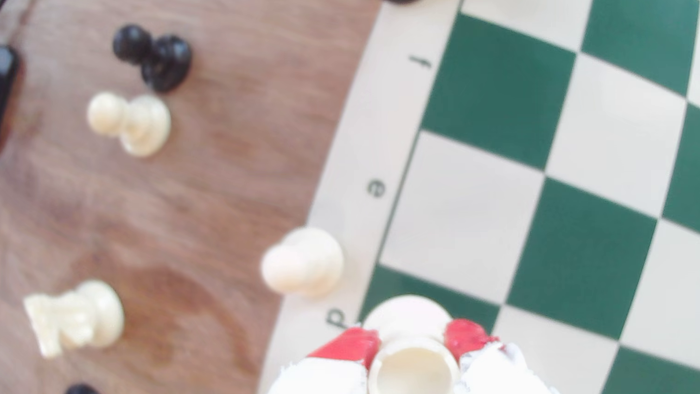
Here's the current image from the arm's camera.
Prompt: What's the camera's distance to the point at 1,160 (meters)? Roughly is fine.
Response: I'd say 0.19 meters.

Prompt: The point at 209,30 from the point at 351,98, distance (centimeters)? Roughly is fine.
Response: Approximately 5 centimeters.

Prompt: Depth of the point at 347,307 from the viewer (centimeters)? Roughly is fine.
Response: Roughly 16 centimeters from the viewpoint.

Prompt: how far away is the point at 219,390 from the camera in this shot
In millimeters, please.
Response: The point at 219,390 sits about 164 millimeters away.

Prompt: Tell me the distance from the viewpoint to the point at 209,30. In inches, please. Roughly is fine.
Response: I'd estimate 7 inches.

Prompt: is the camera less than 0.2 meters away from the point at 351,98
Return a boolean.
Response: true

